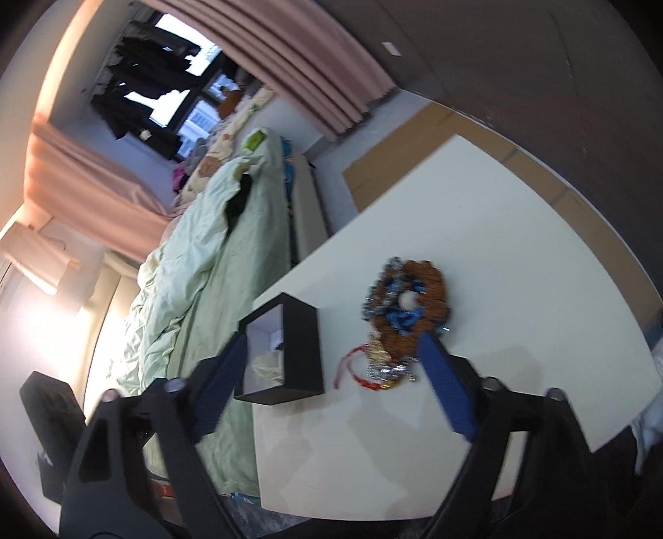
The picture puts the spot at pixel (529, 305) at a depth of 15.6 cm.
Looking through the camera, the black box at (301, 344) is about 27.5 cm away.
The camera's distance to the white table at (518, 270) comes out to 17.3 cm.
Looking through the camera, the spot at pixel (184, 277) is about 76.1 cm away.
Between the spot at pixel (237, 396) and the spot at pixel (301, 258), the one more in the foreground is the spot at pixel (237, 396).
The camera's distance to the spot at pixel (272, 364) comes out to 29.8 cm.
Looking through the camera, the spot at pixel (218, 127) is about 191.0 cm away.
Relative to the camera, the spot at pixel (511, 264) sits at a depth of 18.1 cm.
